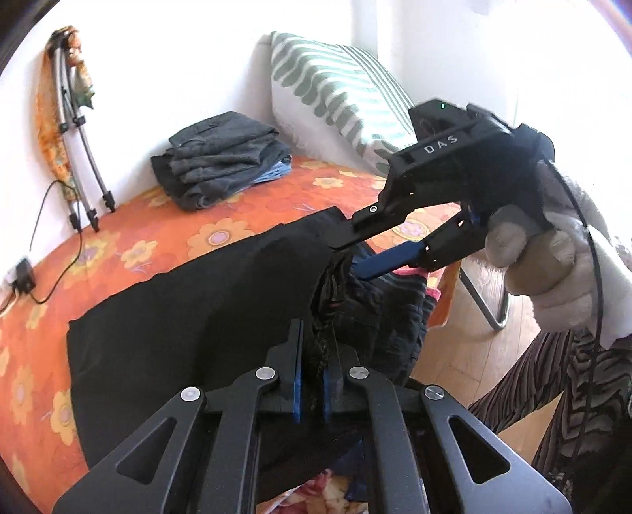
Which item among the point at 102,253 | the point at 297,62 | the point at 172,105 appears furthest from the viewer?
the point at 297,62

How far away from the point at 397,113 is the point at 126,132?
0.862 metres

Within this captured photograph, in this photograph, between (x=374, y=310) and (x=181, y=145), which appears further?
(x=181, y=145)

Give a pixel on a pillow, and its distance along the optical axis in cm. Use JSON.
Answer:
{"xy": [332, 91], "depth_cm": 52.3}

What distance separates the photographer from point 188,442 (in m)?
0.048

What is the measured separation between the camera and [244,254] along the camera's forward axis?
255mm

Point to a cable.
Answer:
(79, 252)

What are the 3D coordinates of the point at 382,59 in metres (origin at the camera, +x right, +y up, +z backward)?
(0.325, 0.929, -0.785)

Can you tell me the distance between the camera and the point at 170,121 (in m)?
0.467

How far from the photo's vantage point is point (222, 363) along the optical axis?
17.8 cm

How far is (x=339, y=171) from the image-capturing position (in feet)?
1.761

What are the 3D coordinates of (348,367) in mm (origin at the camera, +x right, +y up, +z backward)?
(14, -39, -85)

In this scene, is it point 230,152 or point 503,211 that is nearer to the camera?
point 503,211

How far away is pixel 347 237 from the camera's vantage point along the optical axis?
158 mm

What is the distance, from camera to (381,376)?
0.254ft

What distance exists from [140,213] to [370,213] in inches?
18.88

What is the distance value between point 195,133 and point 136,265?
34.8 cm

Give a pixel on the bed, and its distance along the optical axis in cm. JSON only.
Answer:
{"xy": [119, 253], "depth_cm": 31.2}

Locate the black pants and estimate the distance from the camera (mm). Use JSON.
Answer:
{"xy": [198, 301], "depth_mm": 212}

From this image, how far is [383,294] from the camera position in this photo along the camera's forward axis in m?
0.218

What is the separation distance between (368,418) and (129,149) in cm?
66.3
